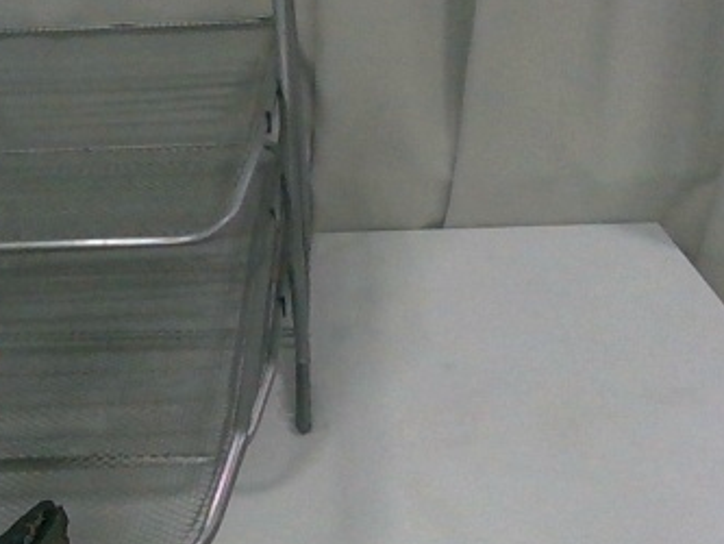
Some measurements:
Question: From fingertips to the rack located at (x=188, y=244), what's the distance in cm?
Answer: ~31.0 cm

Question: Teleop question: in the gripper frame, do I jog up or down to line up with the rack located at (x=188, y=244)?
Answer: down

